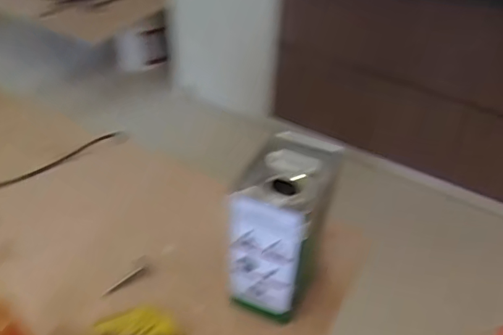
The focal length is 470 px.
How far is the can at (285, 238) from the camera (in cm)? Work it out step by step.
Endpoints: (300, 133), (250, 310)
Real size ≈ 25.9 cm
Size in the image = √((300 - 250)² + (310 - 133)²) = 184 px
Distance from the camera = focal length × real size / size in the image = 470 × 25.9 / 184 = 66.2 cm
